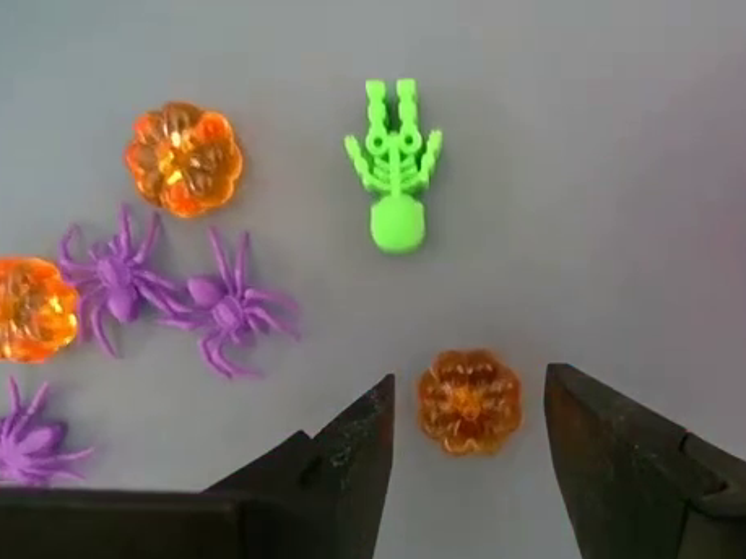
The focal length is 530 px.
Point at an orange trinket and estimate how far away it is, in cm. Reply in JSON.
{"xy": [17, 317], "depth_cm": 11.4}
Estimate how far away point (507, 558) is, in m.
0.12
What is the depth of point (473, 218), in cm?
11.6
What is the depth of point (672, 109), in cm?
11.3
